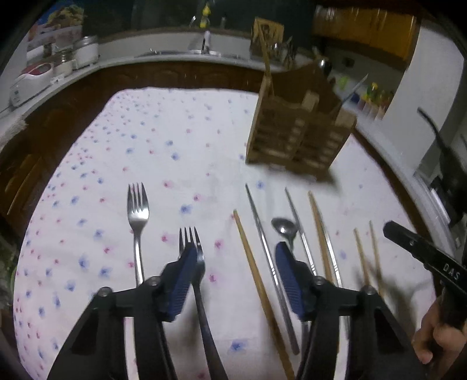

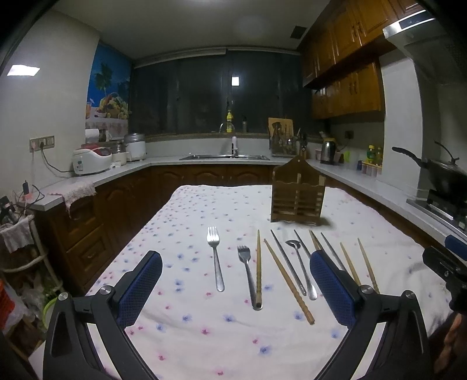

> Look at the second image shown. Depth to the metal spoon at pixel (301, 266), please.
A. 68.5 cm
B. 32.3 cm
B. 32.3 cm
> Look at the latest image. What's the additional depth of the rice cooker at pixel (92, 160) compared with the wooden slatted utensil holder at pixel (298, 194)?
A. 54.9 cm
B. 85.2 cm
A. 54.9 cm
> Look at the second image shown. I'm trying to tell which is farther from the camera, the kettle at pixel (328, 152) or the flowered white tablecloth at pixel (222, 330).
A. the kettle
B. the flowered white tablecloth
A. the kettle
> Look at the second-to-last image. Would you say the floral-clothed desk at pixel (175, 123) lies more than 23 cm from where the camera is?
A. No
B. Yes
B. Yes
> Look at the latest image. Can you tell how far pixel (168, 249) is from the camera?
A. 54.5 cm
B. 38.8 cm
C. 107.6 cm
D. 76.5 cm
B. 38.8 cm
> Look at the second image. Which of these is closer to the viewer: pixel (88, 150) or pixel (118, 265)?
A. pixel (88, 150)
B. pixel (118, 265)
B. pixel (118, 265)
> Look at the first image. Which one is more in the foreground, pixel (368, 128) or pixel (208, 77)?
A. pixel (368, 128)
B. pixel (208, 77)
A. pixel (368, 128)
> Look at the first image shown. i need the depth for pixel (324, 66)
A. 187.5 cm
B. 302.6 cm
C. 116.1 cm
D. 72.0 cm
C. 116.1 cm
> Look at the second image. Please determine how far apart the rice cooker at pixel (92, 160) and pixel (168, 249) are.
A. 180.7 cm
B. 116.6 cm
B. 116.6 cm
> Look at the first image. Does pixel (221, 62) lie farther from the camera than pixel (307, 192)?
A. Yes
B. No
A. Yes
